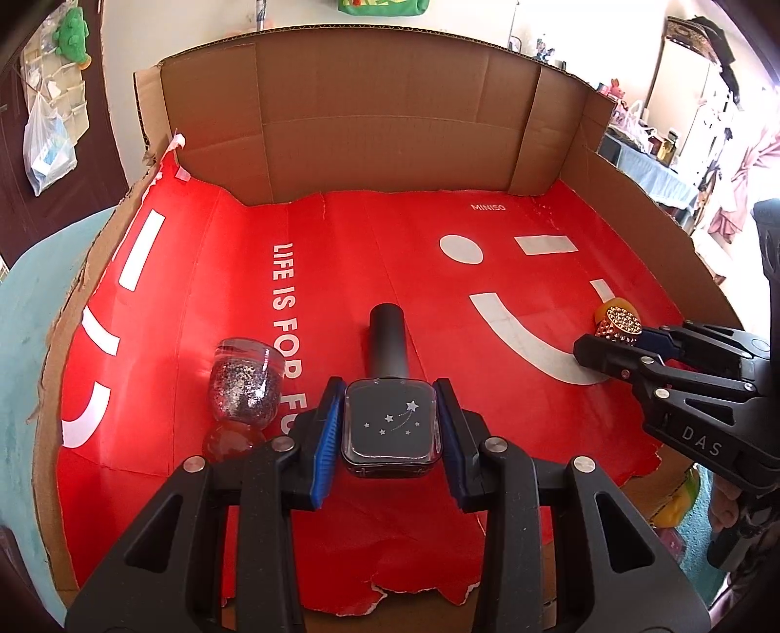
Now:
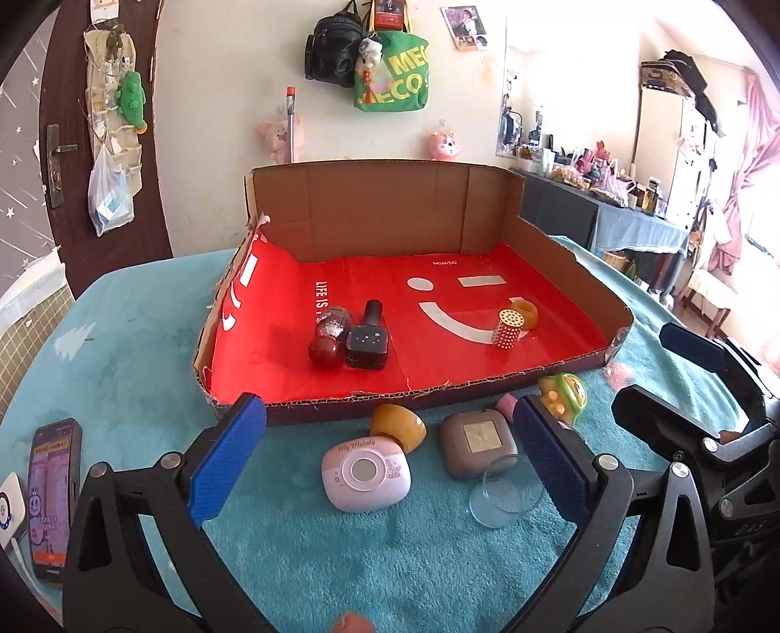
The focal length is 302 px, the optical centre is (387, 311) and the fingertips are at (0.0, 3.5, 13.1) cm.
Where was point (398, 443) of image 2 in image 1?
out of view
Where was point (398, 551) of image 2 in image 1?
out of view
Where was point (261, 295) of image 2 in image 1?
[168, 291]
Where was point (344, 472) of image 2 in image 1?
out of view
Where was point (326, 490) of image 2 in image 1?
out of view
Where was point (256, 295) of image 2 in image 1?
[158, 295]
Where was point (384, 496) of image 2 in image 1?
out of view
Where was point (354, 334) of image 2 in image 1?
[358, 411]
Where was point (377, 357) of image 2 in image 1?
[417, 470]
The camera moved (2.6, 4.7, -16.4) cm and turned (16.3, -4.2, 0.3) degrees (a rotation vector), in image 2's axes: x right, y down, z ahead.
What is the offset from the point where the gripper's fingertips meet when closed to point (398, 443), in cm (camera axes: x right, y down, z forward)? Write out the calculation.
Match in image 1: out of view, so can't triangulate
Depth: about 17.4 cm
Right of the camera: about 0.7 cm
Down from the camera: about 8.2 cm
From the fingertips = (right, down, depth) - fingertips = (0.7, 8.2, 17.4) - (0.0, 3.5, 13.1) = (0.7, 4.7, 4.3) cm
Between the fingers? no
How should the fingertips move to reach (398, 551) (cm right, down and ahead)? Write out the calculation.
Match in image 1: out of view, so can't triangulate
Depth: about 13.1 cm
Right of the camera: about 0.6 cm
Down from the camera: about 13.8 cm
From the fingertips = (right, down, depth) - fingertips = (0.6, 13.8, 13.1) - (0.0, 3.5, 13.1) = (0.6, 10.3, 0.0) cm
Between the fingers? no
